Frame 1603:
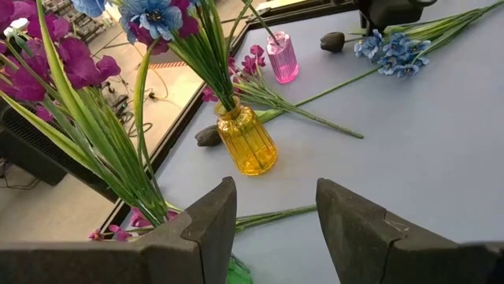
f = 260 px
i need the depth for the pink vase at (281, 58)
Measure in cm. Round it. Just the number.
46

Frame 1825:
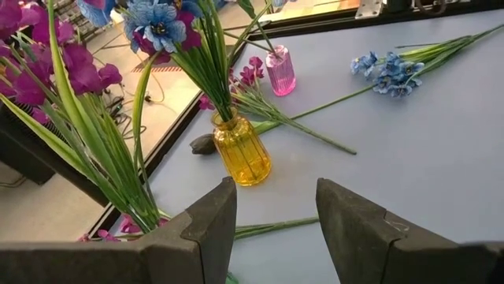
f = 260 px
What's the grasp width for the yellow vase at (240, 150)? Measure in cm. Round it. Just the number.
6

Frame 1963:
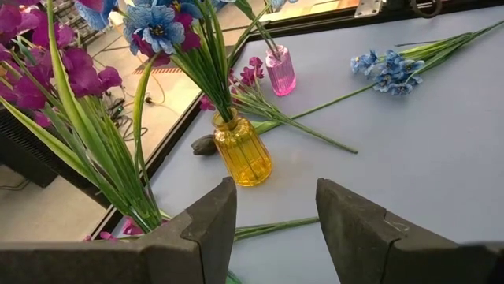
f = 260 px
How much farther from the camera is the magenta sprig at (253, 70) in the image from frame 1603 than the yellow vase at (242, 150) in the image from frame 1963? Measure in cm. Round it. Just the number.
19

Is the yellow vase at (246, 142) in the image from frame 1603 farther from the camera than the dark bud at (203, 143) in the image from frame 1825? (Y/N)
N

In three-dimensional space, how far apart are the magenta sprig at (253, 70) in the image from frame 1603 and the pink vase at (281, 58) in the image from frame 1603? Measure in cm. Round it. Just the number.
8

